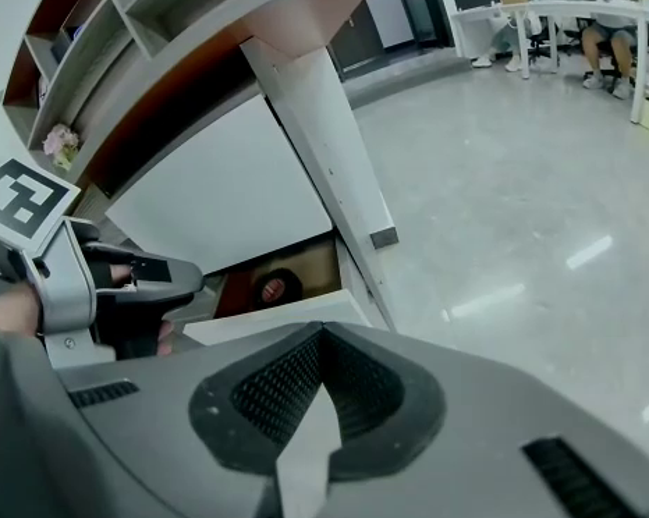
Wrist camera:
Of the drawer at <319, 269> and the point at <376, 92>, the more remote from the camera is the point at <376, 92>.
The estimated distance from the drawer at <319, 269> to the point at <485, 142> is one hundred twenty-nine centimetres.
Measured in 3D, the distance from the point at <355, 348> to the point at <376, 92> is two hundred ninety centimetres.
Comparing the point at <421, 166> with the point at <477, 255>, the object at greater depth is the point at <421, 166>.
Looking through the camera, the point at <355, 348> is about nine centimetres away.
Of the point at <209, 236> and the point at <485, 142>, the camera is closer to the point at <209, 236>.
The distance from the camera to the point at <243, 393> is six centimetres.
